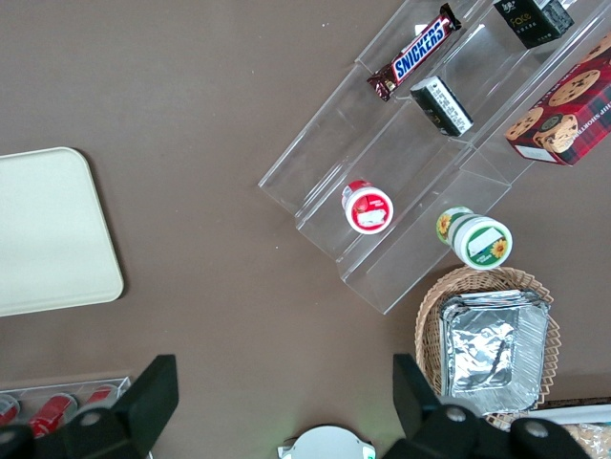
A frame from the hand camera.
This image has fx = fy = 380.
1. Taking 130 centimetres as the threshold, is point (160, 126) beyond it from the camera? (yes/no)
No.
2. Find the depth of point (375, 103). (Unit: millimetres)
Looks like 556 millimetres.
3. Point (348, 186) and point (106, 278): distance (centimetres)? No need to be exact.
Looks like 43 centimetres.
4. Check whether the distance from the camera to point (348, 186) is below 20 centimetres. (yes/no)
No.
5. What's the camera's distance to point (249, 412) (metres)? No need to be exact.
0.70 metres.
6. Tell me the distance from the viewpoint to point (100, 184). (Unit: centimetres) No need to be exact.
Roughly 58 centimetres from the viewpoint.
